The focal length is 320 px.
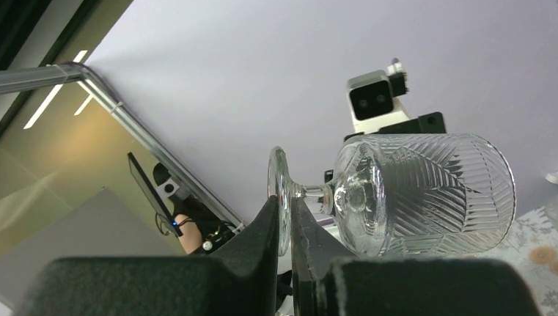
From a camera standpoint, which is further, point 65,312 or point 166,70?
point 166,70

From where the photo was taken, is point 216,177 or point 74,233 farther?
point 74,233

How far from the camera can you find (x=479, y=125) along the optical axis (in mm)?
677

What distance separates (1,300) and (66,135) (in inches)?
57.03

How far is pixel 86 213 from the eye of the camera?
2.281 meters

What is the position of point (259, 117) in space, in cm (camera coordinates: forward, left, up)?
(75.2, 4.6, 9.5)

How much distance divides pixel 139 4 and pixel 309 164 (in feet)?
1.716

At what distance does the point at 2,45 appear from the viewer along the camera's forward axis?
2.208m

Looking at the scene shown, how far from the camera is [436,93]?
669mm

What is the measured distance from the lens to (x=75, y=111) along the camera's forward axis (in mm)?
2669

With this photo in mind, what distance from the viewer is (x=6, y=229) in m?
3.131

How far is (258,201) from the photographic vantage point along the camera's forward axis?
83.3 centimetres

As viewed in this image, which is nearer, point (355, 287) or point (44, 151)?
point (355, 287)

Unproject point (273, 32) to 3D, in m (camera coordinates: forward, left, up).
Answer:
(0.682, 0.011, 0.268)

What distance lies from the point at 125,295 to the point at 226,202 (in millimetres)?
834

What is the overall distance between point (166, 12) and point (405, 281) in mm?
792

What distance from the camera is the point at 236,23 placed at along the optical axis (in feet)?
2.254
